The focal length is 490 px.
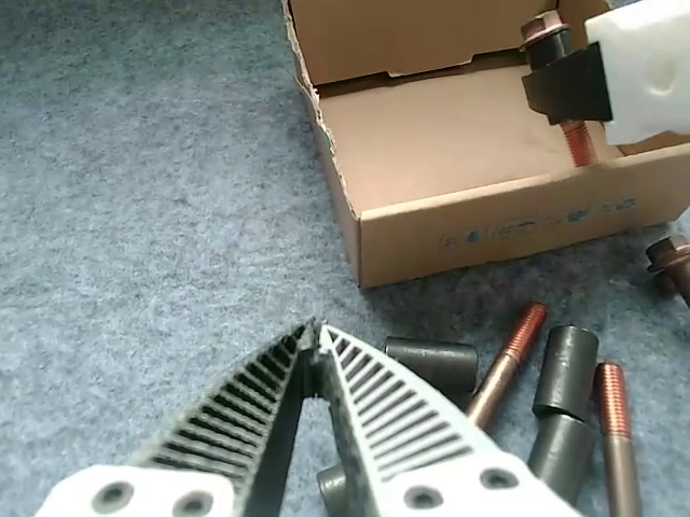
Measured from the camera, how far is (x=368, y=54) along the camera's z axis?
270mm

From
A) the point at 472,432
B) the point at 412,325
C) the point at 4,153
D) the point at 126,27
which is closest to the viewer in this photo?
the point at 472,432

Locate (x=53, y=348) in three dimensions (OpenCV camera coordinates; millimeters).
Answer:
(-123, 38, 205)

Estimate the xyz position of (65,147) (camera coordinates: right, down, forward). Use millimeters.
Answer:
(-155, -62, 270)

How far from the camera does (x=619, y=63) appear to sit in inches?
5.59

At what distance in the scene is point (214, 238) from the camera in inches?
9.14

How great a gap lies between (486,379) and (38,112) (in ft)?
0.94

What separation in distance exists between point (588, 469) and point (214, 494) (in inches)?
5.96

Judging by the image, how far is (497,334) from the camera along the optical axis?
200mm

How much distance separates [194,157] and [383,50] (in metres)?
0.12

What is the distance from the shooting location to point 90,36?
1.065 ft

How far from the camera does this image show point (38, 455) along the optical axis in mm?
182

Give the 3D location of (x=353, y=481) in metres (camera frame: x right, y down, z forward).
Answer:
(0.002, 0.042, 0.092)

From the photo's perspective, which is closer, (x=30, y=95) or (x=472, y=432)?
(x=472, y=432)

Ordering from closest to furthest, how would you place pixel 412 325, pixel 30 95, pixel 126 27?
pixel 412 325
pixel 30 95
pixel 126 27

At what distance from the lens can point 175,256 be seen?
22.8 cm

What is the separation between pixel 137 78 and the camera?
29.9 cm

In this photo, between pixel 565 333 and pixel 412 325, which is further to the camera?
pixel 412 325

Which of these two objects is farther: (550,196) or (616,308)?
(616,308)

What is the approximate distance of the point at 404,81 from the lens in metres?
0.28

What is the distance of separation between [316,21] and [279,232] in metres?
0.12

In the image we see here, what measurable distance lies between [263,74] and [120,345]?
18.0 centimetres

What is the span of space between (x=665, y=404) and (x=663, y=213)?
0.272ft
